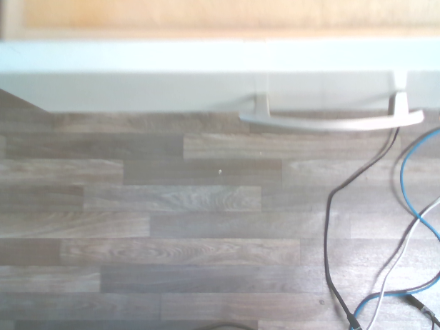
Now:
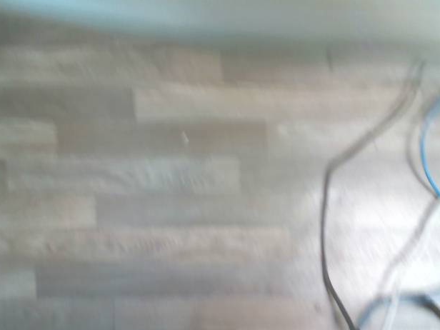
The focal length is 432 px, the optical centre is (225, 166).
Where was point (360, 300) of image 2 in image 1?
[355, 295]
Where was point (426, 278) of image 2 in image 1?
[407, 281]
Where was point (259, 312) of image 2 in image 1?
[276, 307]
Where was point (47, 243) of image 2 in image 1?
[111, 250]
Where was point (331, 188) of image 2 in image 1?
[332, 209]
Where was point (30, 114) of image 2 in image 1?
[103, 151]
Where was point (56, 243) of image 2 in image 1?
[119, 250]
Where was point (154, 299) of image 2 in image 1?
[193, 295]
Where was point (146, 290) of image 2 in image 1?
[187, 288]
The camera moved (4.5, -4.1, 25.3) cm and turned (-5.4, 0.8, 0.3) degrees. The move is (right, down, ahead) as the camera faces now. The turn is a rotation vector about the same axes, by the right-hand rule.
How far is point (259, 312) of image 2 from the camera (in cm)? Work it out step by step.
Same point in image 1: (276, 307)
Lens distortion: small
With the camera's turn undone = (276, 307) rotated by (5.4, -0.8, -0.3) degrees = (269, 263)
Disparity in y = 263 − 312 = -49 px
Pixels from centre = 263 − 166 = 97 px
Depth = (focal length × move down − pixels from centre × move ahead) / disparity = (432 × (-4.1) − 97 × 25.3) / (-49) = (-1771.2 − 2454.1) / (-49) = -4225.3 / (-49) = 86.2 cm
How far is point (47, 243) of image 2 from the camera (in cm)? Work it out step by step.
Same point in image 1: (111, 250)
Lens distortion: small
With the camera's turn undone = (111, 250) rotated by (5.4, -0.8, -0.3) degrees = (106, 209)
Disparity in x = 106 − 47 = 59 px
Pixels from centre = 106 − 225 = -119 px
Depth = (focal length × move right − pixels from centre × move ahead) / disparity = (432 × 4.5 − (-119) × 25.3) / 59 = (1944 − (-3010.7)) / 59 = 4954.7 / 59 = 84.0 cm
